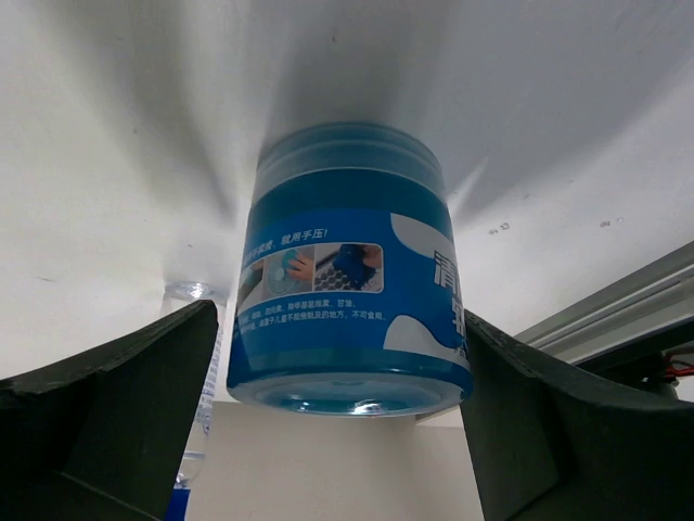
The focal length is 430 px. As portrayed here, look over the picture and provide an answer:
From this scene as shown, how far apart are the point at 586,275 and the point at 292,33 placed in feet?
0.59

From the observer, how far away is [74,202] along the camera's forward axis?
0.15 m

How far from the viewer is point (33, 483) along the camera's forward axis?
65mm

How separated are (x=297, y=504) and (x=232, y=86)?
1.663ft

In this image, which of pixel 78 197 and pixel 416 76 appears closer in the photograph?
pixel 416 76

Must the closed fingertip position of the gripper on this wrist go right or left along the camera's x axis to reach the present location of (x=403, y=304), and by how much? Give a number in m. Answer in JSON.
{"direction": "right", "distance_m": 0.019}

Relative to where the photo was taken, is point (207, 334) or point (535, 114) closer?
point (535, 114)

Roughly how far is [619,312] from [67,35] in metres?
0.29

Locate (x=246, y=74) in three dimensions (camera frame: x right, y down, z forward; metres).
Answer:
(-0.025, -0.048, 0.107)

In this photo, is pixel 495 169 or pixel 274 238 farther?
pixel 495 169

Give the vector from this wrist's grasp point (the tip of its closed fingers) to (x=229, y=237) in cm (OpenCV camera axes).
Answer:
(-4.3, -2.8, 2.7)

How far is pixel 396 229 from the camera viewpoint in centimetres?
10.3

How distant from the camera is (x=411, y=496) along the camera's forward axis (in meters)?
0.53

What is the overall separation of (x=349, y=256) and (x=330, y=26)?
0.05 metres

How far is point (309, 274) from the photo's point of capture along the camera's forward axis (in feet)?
0.32

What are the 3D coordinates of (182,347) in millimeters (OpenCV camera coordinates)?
(-46, 24, 120)

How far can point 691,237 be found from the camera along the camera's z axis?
0.576ft

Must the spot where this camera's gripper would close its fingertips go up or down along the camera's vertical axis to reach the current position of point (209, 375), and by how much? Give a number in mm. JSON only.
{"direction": "down", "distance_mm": 35}

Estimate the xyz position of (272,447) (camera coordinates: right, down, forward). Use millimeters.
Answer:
(-90, 222, 515)

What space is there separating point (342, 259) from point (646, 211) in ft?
0.43

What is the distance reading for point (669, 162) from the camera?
0.14 meters

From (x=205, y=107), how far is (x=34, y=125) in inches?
2.04

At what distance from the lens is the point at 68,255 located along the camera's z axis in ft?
0.62

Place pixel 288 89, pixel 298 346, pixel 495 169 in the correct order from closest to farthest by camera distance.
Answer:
pixel 298 346, pixel 288 89, pixel 495 169

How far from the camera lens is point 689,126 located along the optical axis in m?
0.12

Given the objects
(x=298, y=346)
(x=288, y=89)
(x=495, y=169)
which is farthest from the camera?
(x=495, y=169)

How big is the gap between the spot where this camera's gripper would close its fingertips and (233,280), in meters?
0.08
